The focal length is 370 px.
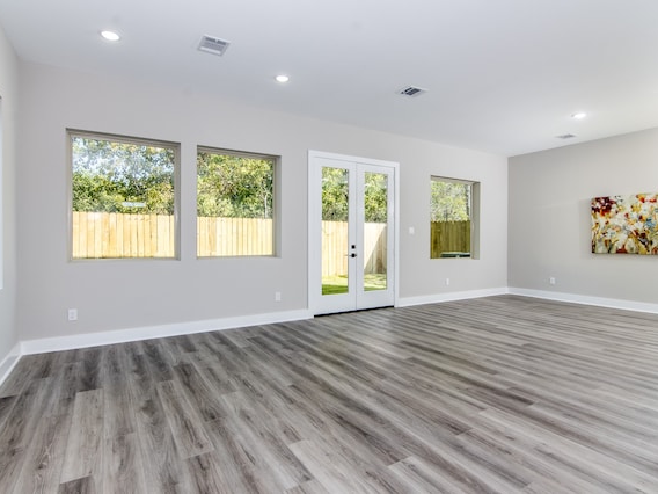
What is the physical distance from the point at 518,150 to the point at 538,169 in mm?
550

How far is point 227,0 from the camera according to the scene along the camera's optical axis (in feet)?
8.83

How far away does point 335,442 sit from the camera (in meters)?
2.07

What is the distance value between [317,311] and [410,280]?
1.90 metres

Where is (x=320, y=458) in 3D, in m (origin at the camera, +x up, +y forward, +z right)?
(-1.08, 1.91, -0.05)

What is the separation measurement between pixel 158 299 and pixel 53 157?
1.79 meters

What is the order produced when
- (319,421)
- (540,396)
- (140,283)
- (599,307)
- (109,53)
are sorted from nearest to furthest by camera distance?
(319,421) → (540,396) → (109,53) → (140,283) → (599,307)

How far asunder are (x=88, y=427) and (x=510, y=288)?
305 inches

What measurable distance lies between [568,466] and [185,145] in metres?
4.45

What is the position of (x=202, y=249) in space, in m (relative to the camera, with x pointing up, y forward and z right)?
(-0.04, 4.62, -1.59)

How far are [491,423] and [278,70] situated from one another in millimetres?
3591

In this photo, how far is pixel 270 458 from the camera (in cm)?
191

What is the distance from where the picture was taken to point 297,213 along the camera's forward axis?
5.22 meters

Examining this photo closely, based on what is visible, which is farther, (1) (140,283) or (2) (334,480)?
(1) (140,283)

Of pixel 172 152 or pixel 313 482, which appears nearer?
pixel 313 482

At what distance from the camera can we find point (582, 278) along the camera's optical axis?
677 cm

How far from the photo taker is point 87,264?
3.84 m

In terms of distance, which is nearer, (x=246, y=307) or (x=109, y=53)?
(x=109, y=53)

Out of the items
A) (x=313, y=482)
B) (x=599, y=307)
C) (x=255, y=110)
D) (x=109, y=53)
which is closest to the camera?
(x=313, y=482)

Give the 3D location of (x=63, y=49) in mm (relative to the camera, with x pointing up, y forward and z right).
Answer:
(1811, 3358, -2439)

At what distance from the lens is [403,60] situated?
3.63 meters

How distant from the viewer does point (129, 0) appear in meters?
2.68

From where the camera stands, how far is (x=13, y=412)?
93.2 inches
